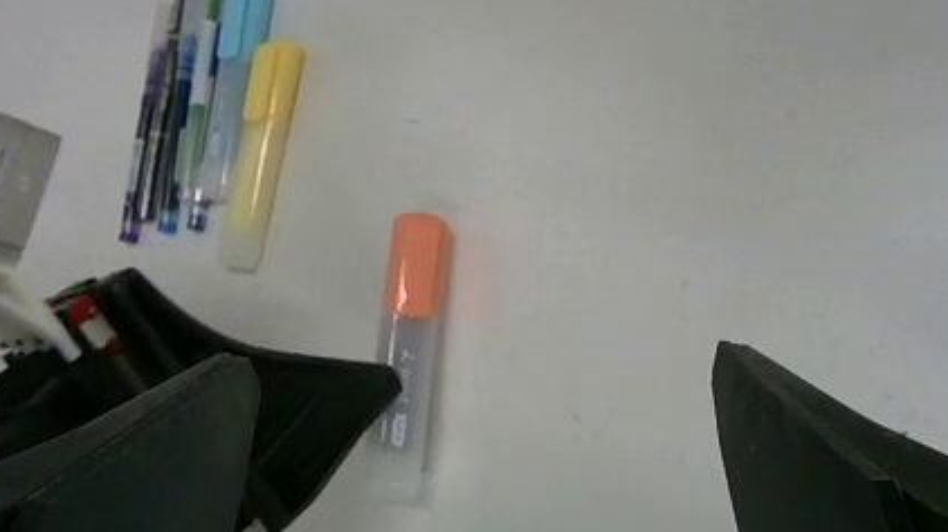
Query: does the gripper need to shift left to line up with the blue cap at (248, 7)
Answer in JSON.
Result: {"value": true}
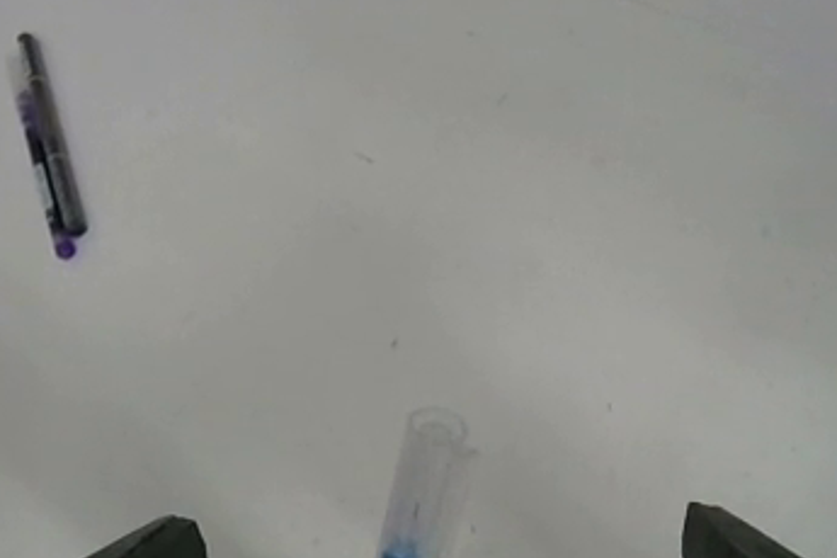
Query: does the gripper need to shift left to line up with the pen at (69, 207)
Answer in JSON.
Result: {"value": true}
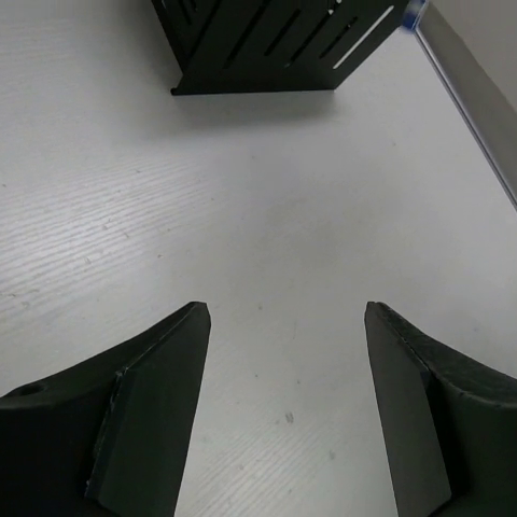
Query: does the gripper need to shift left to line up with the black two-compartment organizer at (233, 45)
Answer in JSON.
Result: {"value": true}
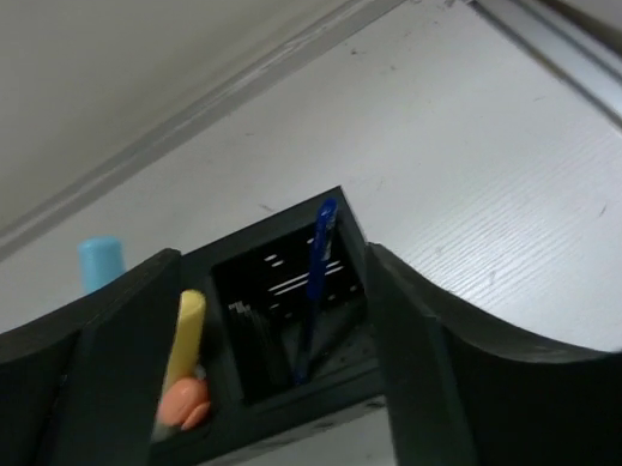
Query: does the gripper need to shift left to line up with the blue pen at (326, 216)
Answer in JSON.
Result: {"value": false}
